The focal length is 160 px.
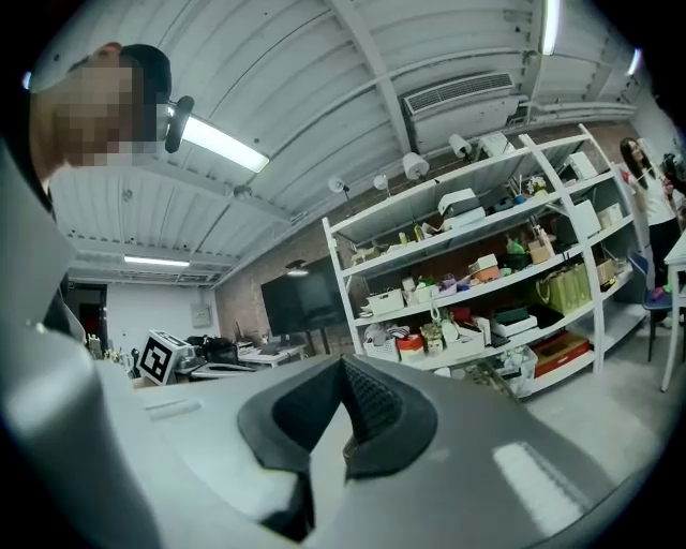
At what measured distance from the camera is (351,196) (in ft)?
6.773

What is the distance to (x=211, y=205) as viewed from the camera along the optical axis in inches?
69.32

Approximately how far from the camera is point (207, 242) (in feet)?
8.204

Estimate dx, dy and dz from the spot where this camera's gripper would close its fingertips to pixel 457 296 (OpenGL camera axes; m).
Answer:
(0.739, -0.095, -0.800)

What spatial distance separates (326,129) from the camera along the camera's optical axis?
1315 millimetres

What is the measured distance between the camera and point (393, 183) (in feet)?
5.866

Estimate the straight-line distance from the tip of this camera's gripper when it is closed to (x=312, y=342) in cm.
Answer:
190.2

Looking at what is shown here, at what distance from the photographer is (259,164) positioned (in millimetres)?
1166

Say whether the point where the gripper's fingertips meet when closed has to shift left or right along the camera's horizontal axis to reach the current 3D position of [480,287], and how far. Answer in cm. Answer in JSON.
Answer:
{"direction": "right", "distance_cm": 87.5}

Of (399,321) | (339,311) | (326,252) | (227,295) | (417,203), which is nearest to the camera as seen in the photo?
(417,203)

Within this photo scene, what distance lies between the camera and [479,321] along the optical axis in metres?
0.885

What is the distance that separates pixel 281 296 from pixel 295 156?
162.3cm

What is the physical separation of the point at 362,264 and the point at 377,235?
0.699m

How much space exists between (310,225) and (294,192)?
1.775 feet

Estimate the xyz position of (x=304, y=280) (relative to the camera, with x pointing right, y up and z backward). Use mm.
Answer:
(-400, -74, -1676)

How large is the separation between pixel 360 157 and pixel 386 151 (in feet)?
1.128

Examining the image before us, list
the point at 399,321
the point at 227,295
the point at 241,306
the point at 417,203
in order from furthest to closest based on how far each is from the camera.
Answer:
the point at 227,295
the point at 241,306
the point at 399,321
the point at 417,203

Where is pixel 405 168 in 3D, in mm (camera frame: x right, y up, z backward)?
(529, 881, -1176)

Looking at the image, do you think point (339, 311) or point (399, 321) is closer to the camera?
point (339, 311)

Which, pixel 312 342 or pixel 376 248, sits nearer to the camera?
pixel 376 248

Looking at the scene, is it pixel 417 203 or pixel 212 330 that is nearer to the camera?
pixel 417 203

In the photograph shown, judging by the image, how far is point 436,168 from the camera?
1517 mm

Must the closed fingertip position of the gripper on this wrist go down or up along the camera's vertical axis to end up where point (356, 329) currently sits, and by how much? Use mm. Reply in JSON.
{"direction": "down", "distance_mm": 394}

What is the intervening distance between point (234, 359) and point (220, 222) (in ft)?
6.931

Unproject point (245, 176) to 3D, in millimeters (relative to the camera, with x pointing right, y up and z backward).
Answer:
(-1148, 1151, -1581)

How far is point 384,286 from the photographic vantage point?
1763 mm

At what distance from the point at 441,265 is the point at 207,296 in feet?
18.012
